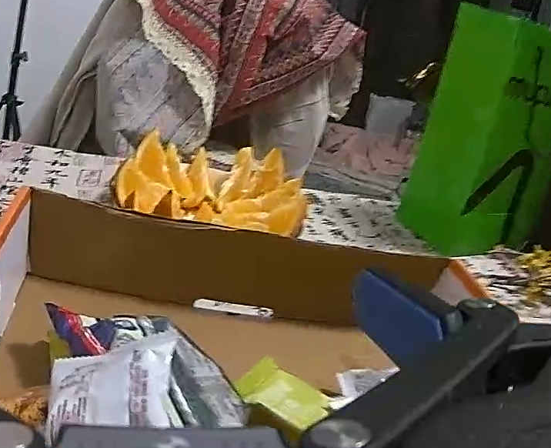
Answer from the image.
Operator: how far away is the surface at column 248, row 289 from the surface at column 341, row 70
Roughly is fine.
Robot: approximately 944 millimeters
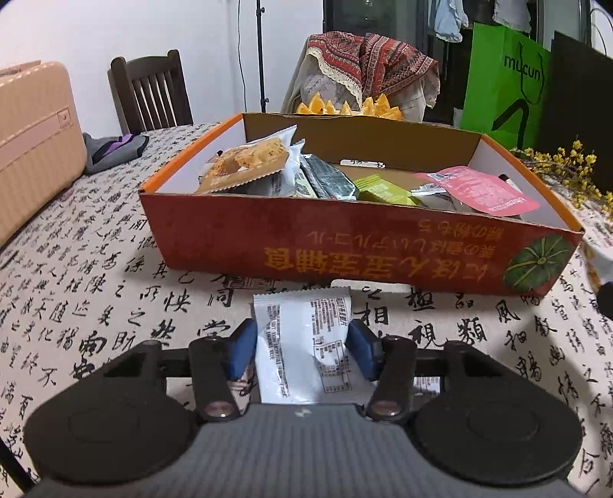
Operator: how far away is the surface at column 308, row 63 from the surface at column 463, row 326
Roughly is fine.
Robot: approximately 1114 millimeters
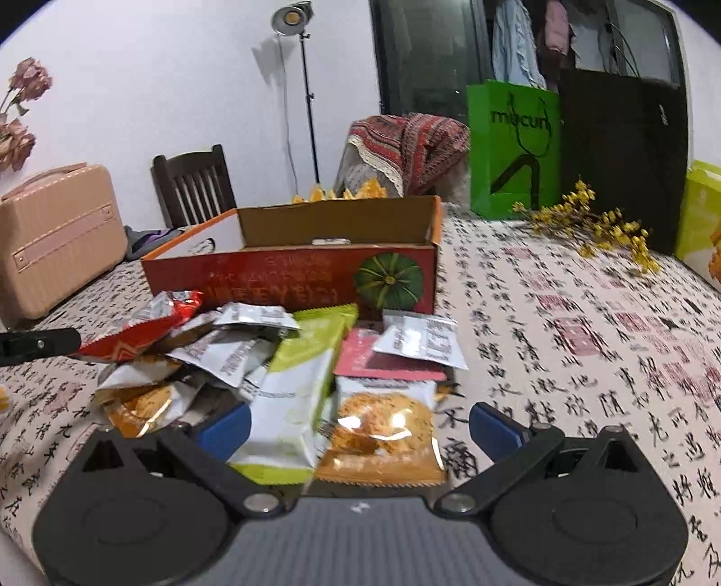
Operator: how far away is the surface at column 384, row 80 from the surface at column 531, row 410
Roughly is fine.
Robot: approximately 2058 millimeters
